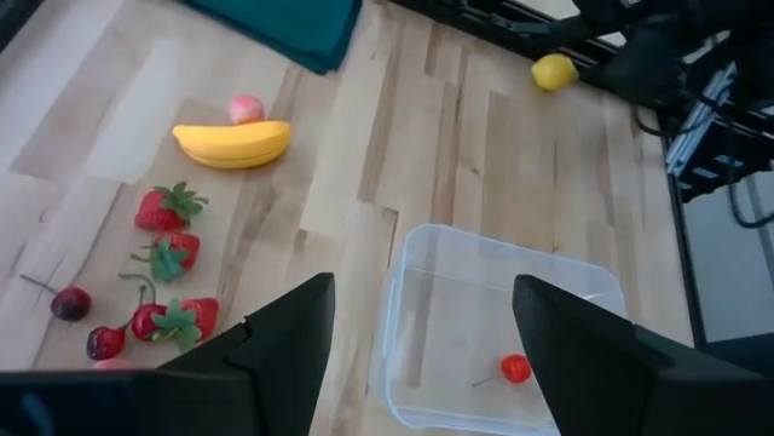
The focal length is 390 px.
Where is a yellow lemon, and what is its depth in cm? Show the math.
Location: (555, 73)
Edges: (535, 80), (572, 62)
Size in the image = sqrt((572 - 535)^2 + (80 - 62)^2) = 41 px
Physical size ≈ 5.0 cm
Depth = focal length * physical size / size in the image = 390 * 5.0 / 41 = 47.6 cm
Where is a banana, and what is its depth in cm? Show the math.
Location: (232, 141)
Edges: (181, 148), (288, 143)
Size in the image = sqrt((288 - 181)^2 + (148 - 143)^2) = 107 px
Physical size ≈ 8.7 cm
Depth = focal length * physical size / size in the image = 390 * 8.7 / 107 = 31.7 cm
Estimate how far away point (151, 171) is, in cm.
32.4
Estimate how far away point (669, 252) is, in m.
0.477
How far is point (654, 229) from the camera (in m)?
0.483
